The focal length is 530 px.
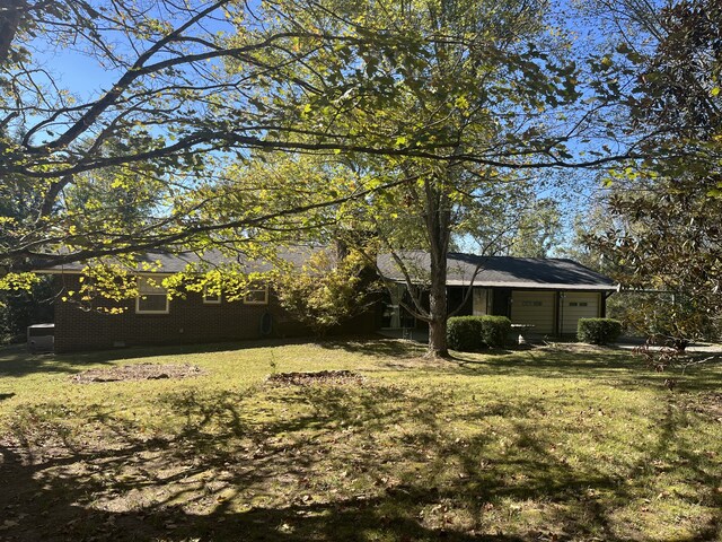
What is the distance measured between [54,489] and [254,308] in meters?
16.5

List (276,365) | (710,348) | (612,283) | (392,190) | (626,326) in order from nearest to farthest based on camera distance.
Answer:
(626,326)
(392,190)
(276,365)
(710,348)
(612,283)

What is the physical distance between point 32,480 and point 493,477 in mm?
4561

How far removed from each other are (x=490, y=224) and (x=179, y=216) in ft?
37.3

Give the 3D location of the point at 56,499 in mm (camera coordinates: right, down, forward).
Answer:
(-2718, 2043, 4734)

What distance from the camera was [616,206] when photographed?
205 inches

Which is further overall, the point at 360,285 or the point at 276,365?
the point at 360,285

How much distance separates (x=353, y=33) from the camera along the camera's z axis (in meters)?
6.50

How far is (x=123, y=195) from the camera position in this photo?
7.38 meters

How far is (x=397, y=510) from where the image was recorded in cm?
437

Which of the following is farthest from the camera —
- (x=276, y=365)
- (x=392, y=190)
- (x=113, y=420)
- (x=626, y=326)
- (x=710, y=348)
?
(x=710, y=348)

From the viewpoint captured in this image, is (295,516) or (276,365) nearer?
(295,516)

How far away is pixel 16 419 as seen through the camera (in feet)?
25.7

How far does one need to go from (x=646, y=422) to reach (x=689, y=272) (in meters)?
3.26

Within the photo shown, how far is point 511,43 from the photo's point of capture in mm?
11773

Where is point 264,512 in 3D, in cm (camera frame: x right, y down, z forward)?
(-80, 200, 439)

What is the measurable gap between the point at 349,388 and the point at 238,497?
5577mm

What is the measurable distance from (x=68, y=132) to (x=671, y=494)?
6767 millimetres

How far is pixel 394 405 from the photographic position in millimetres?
8281

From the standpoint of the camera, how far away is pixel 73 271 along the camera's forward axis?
50.3 feet

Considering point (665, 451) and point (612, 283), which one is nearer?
point (665, 451)

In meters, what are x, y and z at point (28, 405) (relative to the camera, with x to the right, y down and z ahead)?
(-5.57, 2.26, 8.88)

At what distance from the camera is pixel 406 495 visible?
4695 mm
